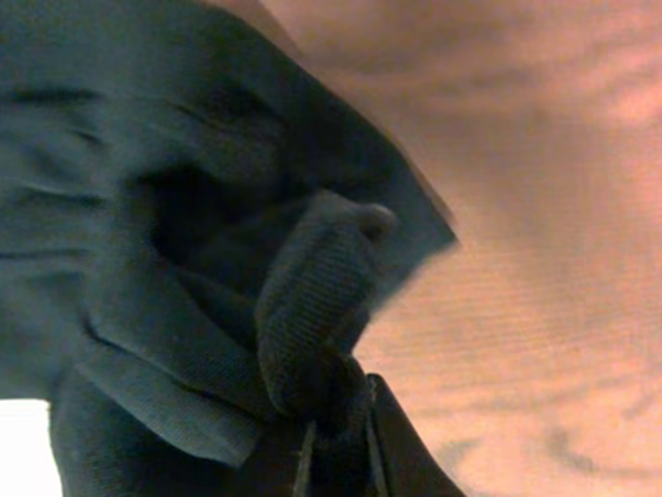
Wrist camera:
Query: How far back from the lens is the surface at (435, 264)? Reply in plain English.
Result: Measured from the camera, the surface at (435, 264) is 23.1 centimeters away.
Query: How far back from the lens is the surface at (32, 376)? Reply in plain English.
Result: Measured from the camera, the surface at (32, 376) is 20.3 centimeters away.
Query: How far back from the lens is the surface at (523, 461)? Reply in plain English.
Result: Measured from the camera, the surface at (523, 461) is 26.0 centimeters away.
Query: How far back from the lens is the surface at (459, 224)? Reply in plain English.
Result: Measured from the camera, the surface at (459, 224) is 23.1 centimeters away.
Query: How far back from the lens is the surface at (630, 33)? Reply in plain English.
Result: Measured from the camera, the surface at (630, 33) is 23.4 centimeters away.
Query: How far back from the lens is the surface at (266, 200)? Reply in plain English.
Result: Measured from the camera, the surface at (266, 200) is 20.9 centimeters away.
